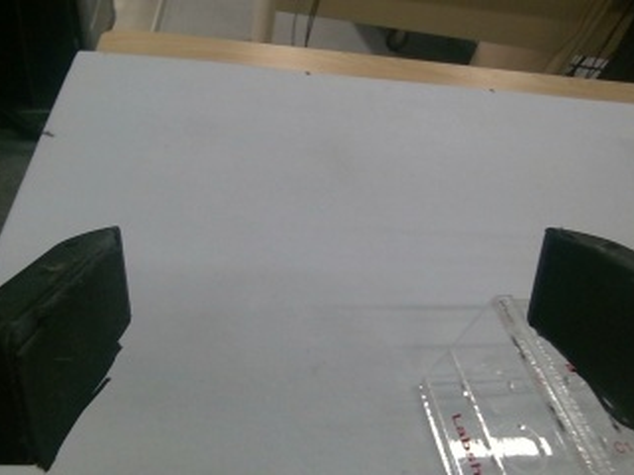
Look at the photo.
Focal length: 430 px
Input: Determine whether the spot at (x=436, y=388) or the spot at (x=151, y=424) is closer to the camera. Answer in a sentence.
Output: The spot at (x=151, y=424) is closest.
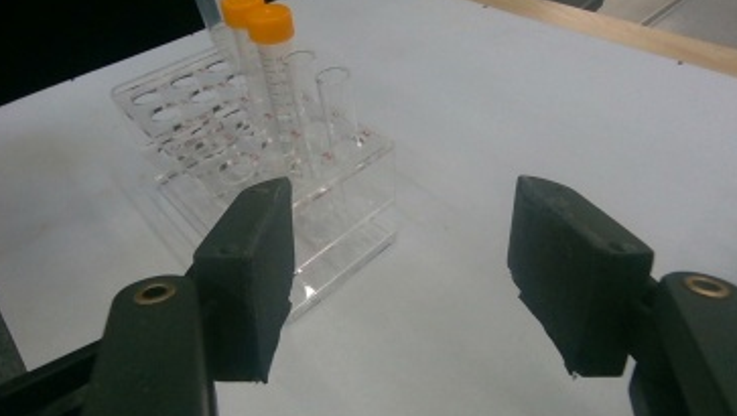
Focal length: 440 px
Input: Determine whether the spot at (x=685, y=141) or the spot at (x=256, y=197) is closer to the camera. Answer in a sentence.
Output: The spot at (x=256, y=197) is closest.
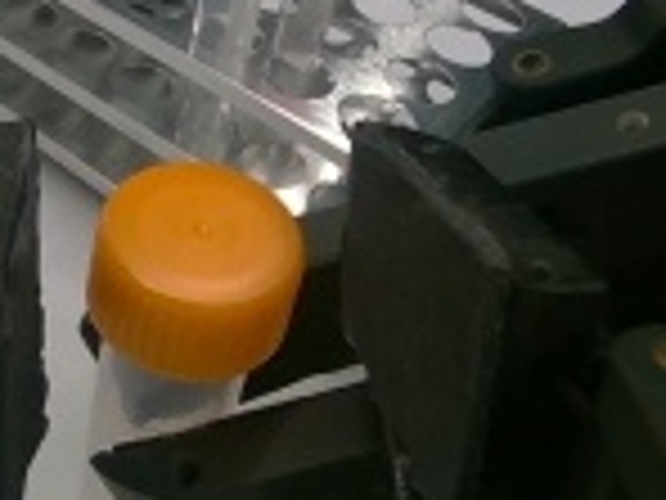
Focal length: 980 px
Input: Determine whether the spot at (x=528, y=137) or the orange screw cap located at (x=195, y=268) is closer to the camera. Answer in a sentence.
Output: The orange screw cap located at (x=195, y=268) is closest.
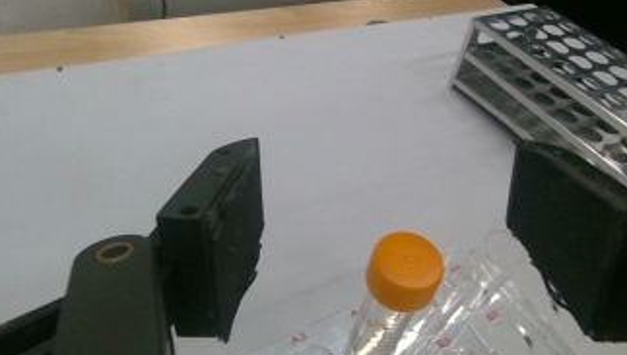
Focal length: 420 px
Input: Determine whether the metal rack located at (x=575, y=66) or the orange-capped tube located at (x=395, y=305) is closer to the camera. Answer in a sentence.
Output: The orange-capped tube is closest.
